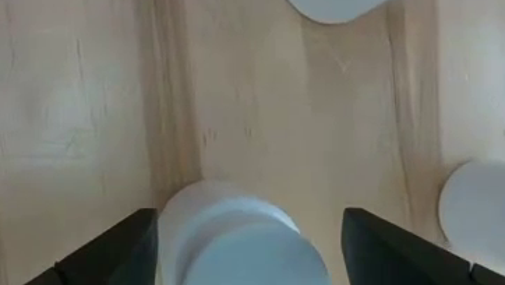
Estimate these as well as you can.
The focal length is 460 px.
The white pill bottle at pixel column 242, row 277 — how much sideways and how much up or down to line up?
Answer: left by 5 millimetres and down by 2 millimetres
